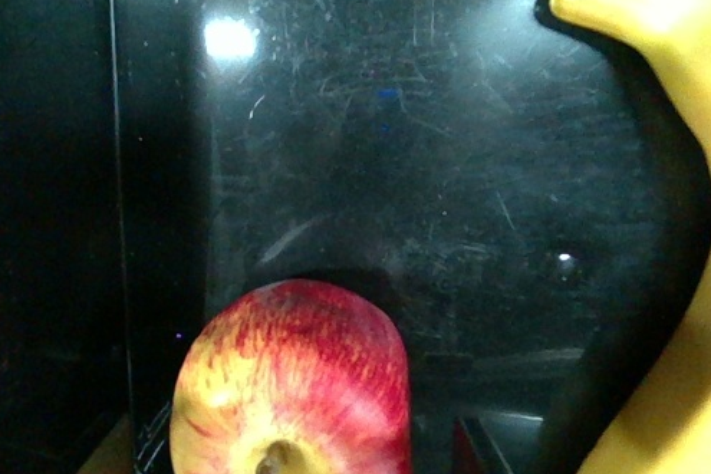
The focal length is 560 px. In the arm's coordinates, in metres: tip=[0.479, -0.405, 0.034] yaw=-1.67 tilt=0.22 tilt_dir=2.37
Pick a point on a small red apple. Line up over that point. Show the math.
Small red apple: at (293, 420)
Going straight down, the gripper lands at: (291, 446)
Gap right in the image ≈ 0.007 m
Gap up in the image ≈ 0.028 m
Image right, in the arm's axes = (cos(yaw), sin(yaw)) = (cos(-1.67), sin(-1.67)) = (-0.099, -0.995)
Image up, in the arm's axes = (-sin(yaw), cos(yaw)) = (0.995, -0.099)
Move = gap right · image right + gap up · image up = 0.007 · (-0.099, -0.995) + 0.028 · (0.995, -0.099) = (0.027, -0.010) m
Target = tip + move = (0.479, -0.405) + (0.027, -0.010) = (0.506, -0.415) m
Distance to move = √(0.027² + (-0.010)²) = 0.029 m
Lined up before the move (within 0.02 m)? 0.029 ≥ 0.02, so no
